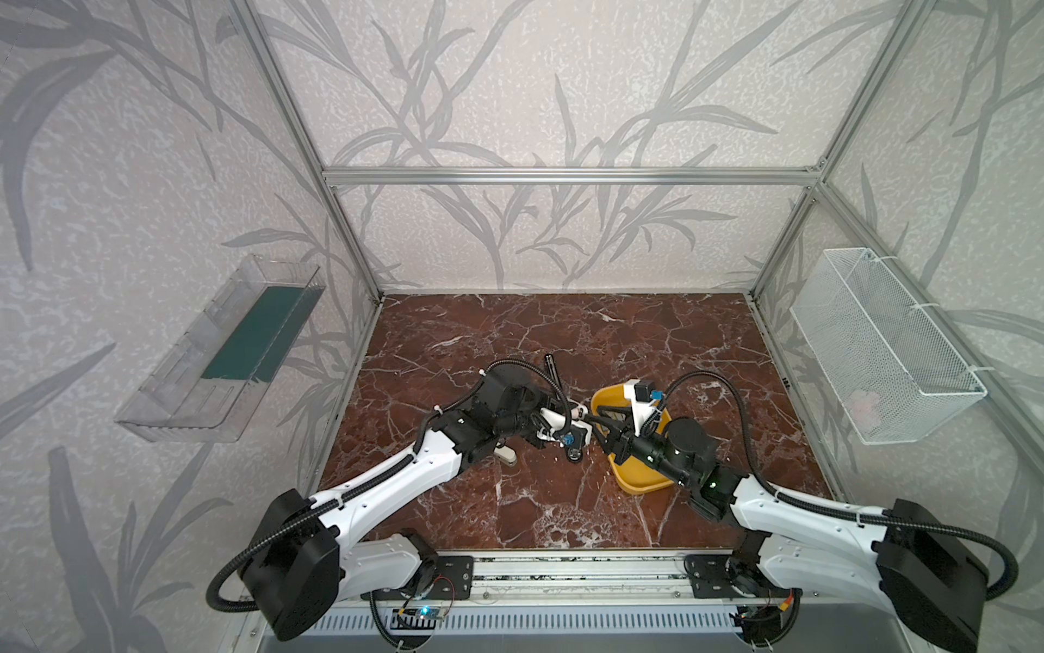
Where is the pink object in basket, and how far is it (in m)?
(863, 402), 0.750 m
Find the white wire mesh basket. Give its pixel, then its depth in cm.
(883, 379), 79.4 cm
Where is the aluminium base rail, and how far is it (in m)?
(440, 576), 0.748 m
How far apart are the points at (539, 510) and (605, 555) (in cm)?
15.5
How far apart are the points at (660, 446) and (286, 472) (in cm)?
78.9
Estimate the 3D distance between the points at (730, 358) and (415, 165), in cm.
95.2
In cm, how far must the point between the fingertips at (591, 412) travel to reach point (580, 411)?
2.1
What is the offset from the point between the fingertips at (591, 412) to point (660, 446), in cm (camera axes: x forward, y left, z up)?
-9.5, -10.6, -3.7
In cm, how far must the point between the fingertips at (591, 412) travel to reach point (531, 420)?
14.7
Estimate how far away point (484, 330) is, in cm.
115.0
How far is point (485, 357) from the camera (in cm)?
108.7
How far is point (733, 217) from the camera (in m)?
1.090
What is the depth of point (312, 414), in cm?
95.8
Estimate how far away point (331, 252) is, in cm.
103.9
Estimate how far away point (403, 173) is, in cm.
94.8
